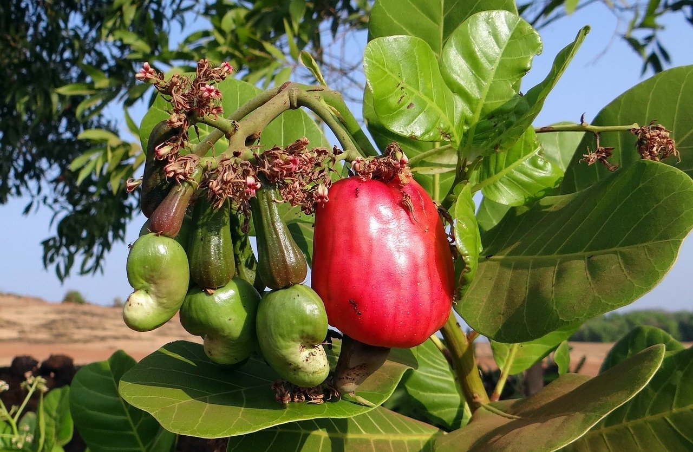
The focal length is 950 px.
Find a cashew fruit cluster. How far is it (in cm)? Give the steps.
Pixel: (292, 315)
Opposite edges: (129, 257), (453, 285)
Apparent span = sqrt((453 - 129)**2 + (285 - 257)**2) = 325 px
Actual span ~ 12.3 cm
Distance = focal length * actual span / apparent span = 950 * 12.3 / 325 = 36.0 cm
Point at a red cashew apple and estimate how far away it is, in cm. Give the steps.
Pixel: (381, 261)
Opposite edges: (359, 178), (405, 346)
Apparent span = sqrt((405 - 359)**2 + (346 - 178)**2) = 174 px
Actual span ~ 6.7 cm
Distance = focal length * actual span / apparent span = 950 * 6.7 / 174 = 36.6 cm
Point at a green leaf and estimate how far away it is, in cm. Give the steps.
Pixel: (236, 392)
Opposite edges: (120, 390), (392, 390)
Apparent span = 392 - 120 = 272 px
Actual span ~ 11.1 cm
Distance = focal length * actual span / apparent span = 950 * 11.1 / 272 = 38.8 cm
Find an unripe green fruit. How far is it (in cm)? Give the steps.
Pixel: (275, 242)
Opposite edges: (262, 185), (287, 286)
Apparent span = sqrt((287 - 262)**2 + (286 - 185)**2) = 104 px
Actual span ~ 3.9 cm
Distance = focal length * actual span / apparent span = 950 * 3.9 / 104 = 35.6 cm
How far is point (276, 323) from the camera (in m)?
0.342
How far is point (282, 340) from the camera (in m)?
0.342
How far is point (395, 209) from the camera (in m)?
0.369
